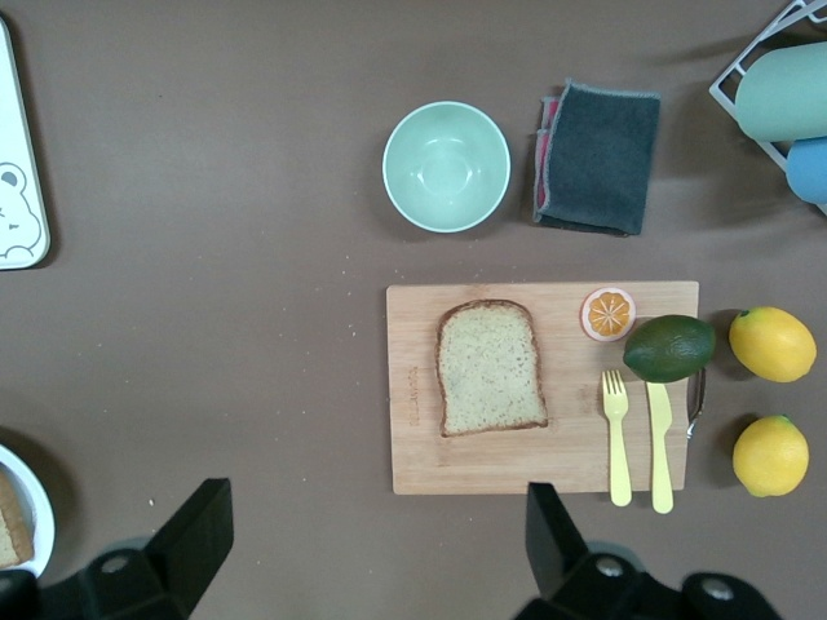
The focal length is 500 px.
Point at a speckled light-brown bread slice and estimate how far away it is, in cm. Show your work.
Position in the image: (490, 367)
Opposite edges: (480, 300), (494, 431)
Apparent span = sqrt((494 - 480)^2 + (431 - 300)^2) = 132 px
True span ≈ 14.7 cm
Distance = focal length * true span / apparent span = 500 * 14.7 / 132 = 55.7 cm
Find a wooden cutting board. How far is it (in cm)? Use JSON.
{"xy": [419, 439], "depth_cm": 55.8}
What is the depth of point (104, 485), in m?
0.592
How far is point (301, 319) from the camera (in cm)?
55.2
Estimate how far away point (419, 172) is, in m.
0.507
